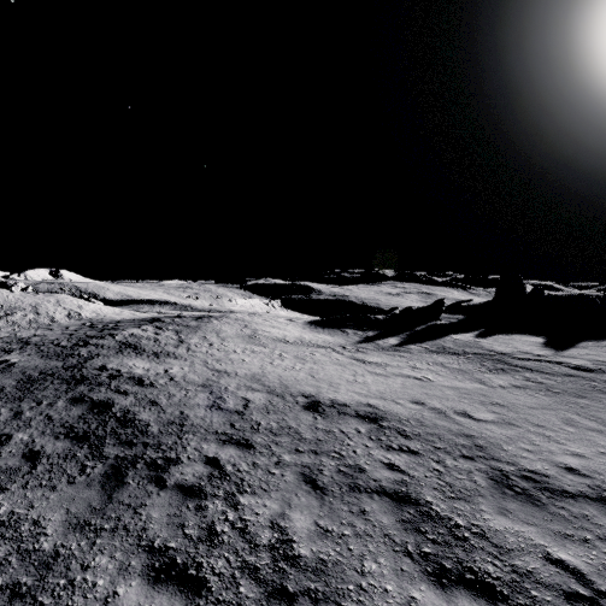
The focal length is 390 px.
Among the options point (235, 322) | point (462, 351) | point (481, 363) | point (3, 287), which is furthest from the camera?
point (3, 287)

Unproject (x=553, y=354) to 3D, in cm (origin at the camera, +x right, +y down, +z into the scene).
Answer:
(1519, 323, 2280)

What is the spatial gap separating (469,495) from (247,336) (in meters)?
17.7

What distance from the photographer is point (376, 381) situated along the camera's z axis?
16.0 metres

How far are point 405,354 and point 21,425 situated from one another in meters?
18.4

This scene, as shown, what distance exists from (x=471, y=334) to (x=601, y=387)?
599 inches

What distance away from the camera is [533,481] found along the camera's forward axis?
8.02 meters

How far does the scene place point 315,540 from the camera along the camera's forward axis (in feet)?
20.4

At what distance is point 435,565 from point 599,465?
583 centimetres

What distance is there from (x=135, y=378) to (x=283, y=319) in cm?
2114

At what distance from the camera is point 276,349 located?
21309 mm

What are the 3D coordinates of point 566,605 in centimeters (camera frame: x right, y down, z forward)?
(358, 412, 492)

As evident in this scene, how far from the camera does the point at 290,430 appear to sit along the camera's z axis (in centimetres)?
1042

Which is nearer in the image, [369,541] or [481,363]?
[369,541]

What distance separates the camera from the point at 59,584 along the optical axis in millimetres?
5344

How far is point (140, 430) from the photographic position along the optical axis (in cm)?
1008

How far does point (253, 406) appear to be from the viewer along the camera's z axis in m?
12.1

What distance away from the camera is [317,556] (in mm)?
5858

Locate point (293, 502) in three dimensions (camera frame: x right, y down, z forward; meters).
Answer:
(-0.18, 3.87, 7.21)

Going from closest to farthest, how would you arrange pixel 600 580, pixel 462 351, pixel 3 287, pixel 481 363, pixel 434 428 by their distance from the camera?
pixel 600 580, pixel 434 428, pixel 481 363, pixel 462 351, pixel 3 287

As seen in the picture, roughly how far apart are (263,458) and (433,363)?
13986mm

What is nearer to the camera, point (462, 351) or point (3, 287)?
point (462, 351)

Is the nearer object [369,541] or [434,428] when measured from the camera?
[369,541]
